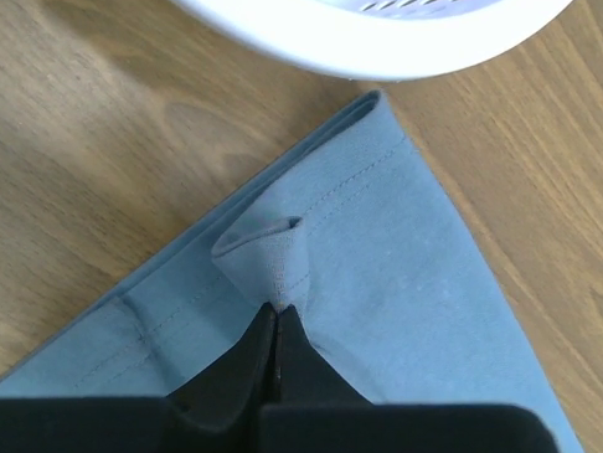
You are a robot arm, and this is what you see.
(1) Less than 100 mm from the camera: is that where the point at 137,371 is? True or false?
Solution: false
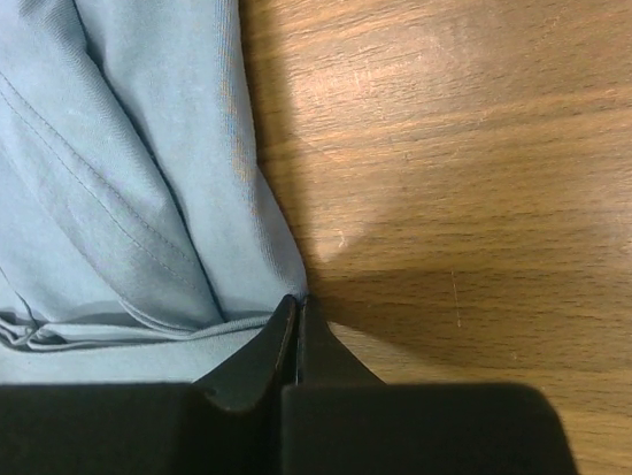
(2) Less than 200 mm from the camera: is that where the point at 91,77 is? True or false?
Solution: true
